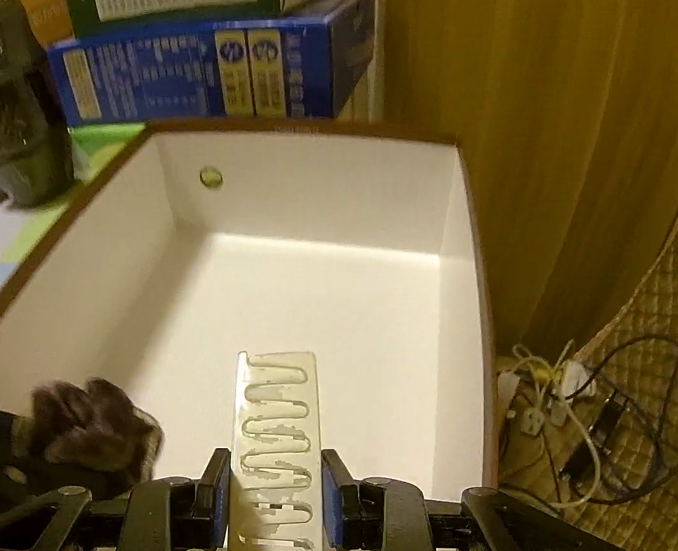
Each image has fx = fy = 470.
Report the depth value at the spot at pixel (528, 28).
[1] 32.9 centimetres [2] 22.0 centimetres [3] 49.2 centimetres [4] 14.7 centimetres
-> [3] 49.2 centimetres
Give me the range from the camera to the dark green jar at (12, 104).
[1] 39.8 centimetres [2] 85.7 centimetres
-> [1] 39.8 centimetres
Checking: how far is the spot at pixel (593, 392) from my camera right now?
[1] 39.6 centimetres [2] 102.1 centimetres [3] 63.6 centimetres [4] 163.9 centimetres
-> [3] 63.6 centimetres
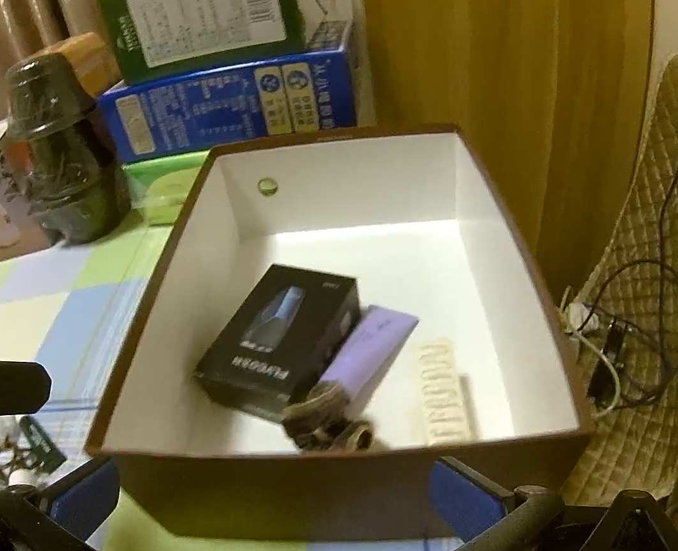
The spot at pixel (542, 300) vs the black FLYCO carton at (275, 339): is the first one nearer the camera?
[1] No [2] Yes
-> [2] Yes
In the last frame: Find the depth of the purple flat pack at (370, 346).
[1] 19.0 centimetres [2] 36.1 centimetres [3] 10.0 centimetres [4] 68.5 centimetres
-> [2] 36.1 centimetres
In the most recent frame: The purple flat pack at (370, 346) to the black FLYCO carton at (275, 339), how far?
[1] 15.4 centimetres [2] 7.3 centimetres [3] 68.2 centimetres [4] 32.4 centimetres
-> [2] 7.3 centimetres
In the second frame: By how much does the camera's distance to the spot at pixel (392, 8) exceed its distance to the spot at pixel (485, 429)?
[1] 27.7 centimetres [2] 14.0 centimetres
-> [1] 27.7 centimetres
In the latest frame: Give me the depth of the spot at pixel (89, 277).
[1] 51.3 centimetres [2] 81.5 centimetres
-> [1] 51.3 centimetres
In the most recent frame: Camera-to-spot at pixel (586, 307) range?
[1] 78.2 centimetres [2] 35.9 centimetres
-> [1] 78.2 centimetres
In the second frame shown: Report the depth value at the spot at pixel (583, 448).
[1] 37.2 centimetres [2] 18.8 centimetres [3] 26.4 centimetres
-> [2] 18.8 centimetres
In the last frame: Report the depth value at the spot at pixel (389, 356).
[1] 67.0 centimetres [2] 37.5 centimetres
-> [2] 37.5 centimetres
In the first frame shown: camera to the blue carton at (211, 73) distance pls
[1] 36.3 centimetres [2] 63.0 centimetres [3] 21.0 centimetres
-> [1] 36.3 centimetres
